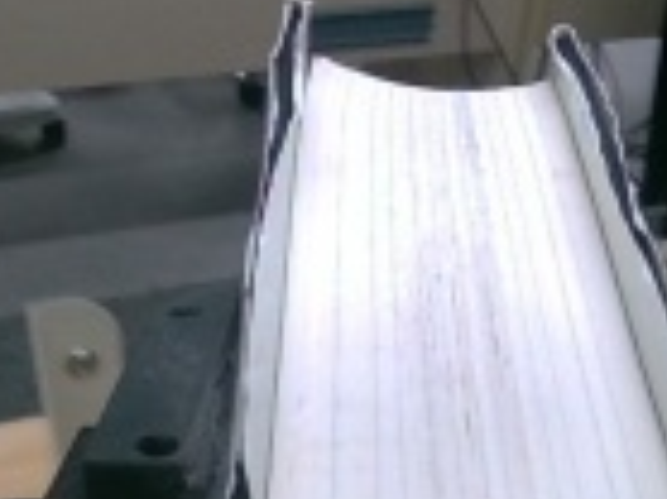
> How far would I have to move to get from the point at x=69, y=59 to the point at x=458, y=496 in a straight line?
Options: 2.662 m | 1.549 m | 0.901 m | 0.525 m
1.549 m
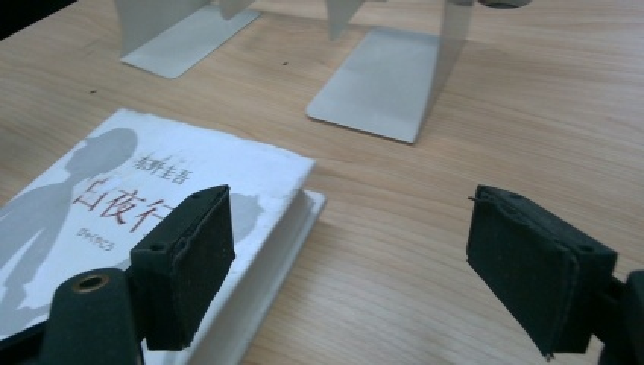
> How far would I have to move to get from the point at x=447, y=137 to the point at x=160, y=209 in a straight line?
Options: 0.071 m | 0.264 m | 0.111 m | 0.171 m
0.171 m
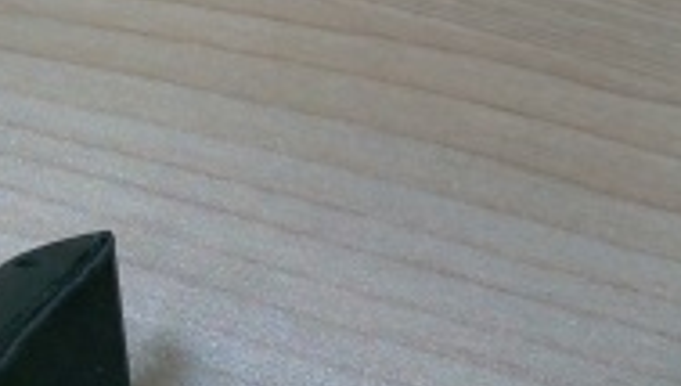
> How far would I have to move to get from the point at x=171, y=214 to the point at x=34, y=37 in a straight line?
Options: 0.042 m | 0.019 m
0.042 m
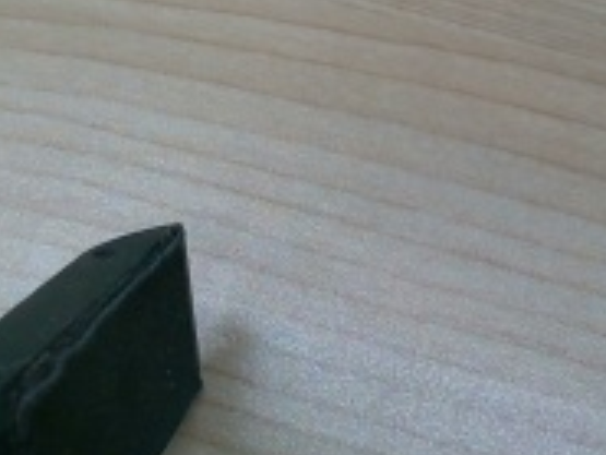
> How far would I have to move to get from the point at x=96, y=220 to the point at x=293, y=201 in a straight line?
0.031 m
